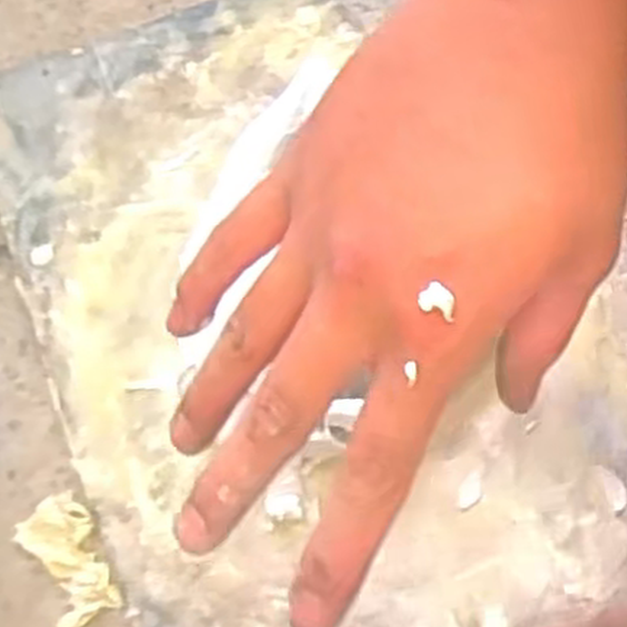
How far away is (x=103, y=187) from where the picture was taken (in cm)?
58.6

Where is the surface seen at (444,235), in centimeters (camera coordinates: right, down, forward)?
(3.3, -2.0, 24.2)

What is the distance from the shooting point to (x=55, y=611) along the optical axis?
0.578m

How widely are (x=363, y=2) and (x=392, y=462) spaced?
1.266 ft

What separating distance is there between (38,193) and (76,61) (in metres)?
0.080

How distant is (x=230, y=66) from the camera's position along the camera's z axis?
583 millimetres

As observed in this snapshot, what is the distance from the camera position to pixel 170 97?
23.08 inches

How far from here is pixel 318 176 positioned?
0.268 metres

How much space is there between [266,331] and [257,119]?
0.309 metres

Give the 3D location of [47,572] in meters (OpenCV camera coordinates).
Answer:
(-0.140, 0.139, 0.582)

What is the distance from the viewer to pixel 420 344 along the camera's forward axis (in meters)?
0.252

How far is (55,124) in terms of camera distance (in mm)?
593

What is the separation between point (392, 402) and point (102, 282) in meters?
0.353

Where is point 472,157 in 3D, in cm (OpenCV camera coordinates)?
(4.0, -3.9, 23.9)

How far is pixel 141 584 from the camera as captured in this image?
0.565 m

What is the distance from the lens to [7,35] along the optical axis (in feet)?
2.042

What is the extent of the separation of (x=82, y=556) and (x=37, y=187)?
0.678 ft
